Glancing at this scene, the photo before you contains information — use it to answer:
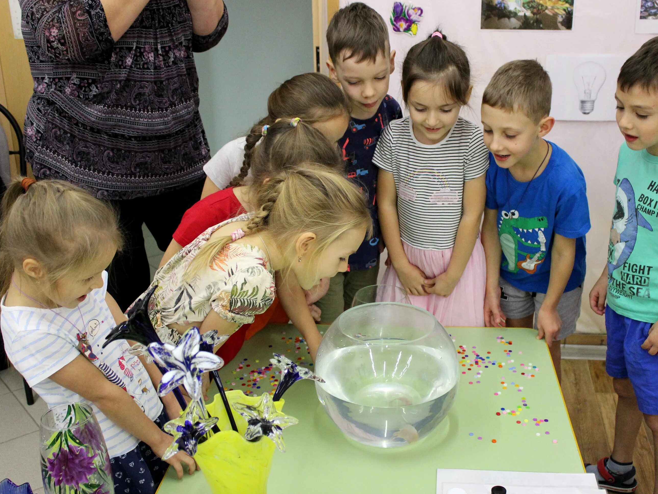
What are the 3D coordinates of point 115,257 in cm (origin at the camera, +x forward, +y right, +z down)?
(164, -56, 3)

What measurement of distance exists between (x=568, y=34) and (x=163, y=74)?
4.87 feet

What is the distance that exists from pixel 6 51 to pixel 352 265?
5.90ft

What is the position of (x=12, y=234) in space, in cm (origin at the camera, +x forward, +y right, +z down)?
(99, -50, -2)

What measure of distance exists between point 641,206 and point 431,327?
67 cm

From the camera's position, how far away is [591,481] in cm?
89

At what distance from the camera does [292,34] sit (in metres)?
3.60

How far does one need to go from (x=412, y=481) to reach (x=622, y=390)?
916 millimetres

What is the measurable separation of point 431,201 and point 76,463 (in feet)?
3.56

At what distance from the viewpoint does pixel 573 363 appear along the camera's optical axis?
246cm

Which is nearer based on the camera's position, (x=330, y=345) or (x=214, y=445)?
(x=214, y=445)

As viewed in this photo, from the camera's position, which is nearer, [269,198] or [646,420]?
[269,198]

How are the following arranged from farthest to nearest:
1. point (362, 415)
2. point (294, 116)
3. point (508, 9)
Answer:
point (508, 9)
point (294, 116)
point (362, 415)

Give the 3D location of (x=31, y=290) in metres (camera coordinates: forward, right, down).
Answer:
(1.04, -0.49, 0.07)

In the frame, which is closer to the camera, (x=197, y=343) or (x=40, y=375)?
(x=197, y=343)

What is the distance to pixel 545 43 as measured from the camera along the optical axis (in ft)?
7.34

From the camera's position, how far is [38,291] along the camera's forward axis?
3.40 ft

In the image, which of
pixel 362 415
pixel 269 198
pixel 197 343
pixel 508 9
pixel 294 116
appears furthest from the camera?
pixel 508 9

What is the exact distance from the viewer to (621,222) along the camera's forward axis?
4.76 ft

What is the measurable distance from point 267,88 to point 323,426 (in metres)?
3.04

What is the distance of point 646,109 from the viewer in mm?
1313

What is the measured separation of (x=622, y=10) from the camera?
7.09ft

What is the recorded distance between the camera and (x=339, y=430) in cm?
104
